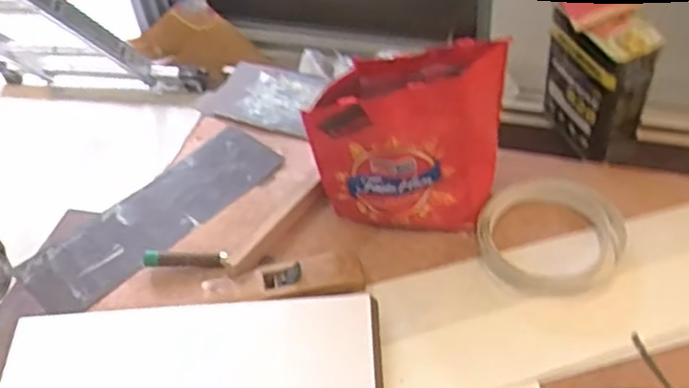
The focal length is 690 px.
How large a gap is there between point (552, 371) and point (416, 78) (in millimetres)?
417

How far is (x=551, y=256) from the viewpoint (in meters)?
0.996

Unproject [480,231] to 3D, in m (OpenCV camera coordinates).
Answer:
(0.206, 0.057, 1.053)

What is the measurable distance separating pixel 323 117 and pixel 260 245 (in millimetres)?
251

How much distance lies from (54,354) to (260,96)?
623 mm

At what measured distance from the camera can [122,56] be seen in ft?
5.869

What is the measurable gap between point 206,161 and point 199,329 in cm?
38.9

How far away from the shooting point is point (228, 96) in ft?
4.441

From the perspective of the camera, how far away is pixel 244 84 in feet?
4.529

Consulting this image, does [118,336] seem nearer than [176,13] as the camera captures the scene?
Yes

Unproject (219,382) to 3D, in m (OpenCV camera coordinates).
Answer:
(-0.159, 0.239, 0.882)

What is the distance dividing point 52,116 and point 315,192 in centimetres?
115.9

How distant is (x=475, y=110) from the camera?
3.241ft

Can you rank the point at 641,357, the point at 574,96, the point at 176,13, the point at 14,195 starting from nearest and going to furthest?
the point at 641,357 → the point at 574,96 → the point at 14,195 → the point at 176,13

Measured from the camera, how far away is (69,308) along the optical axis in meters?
1.053

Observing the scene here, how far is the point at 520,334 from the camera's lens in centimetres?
92.9

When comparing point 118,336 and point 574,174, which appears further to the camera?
point 574,174

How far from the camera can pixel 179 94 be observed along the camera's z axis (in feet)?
6.420

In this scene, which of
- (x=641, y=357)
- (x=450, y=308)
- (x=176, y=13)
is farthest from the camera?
(x=176, y=13)

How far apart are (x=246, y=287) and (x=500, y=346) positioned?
1.188 ft

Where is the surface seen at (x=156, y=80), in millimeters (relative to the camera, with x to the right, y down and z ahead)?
(-527, -316, 1940)

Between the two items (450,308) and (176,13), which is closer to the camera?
(450,308)

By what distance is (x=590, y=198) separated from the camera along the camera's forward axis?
1085mm
